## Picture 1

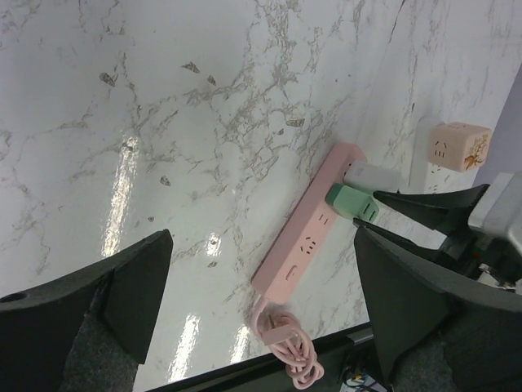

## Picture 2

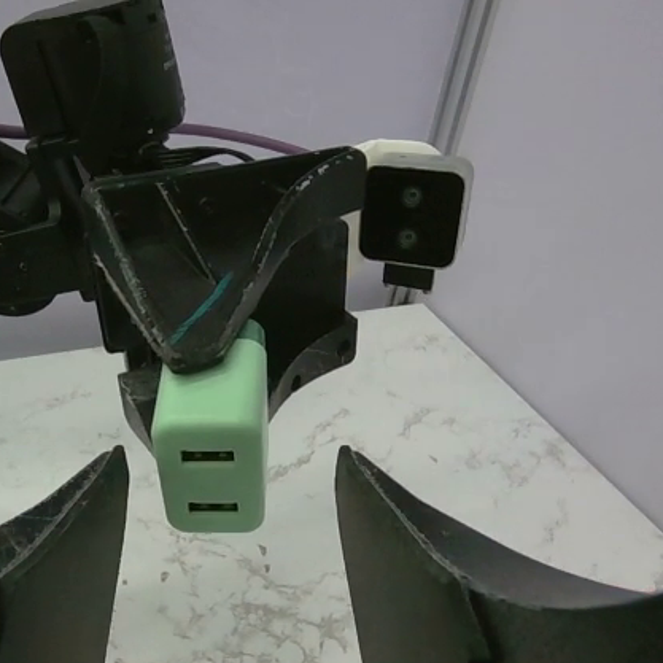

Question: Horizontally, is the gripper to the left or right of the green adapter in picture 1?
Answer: left

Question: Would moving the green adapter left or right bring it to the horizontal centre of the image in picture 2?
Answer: right

